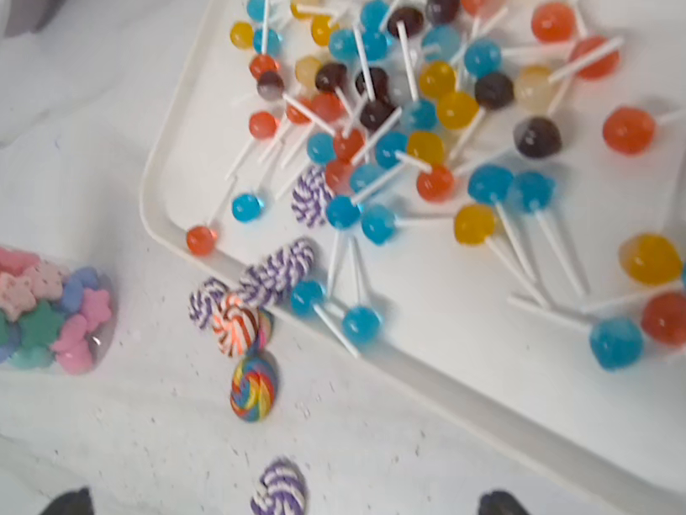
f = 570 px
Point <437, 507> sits 20.9 cm from the camera.
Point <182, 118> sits 33.2 cm from the camera.
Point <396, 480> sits 22.0 cm from the camera.
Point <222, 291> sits 28.5 cm from the camera.
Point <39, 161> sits 44.1 cm from the camera.
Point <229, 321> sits 26.4 cm from the camera.
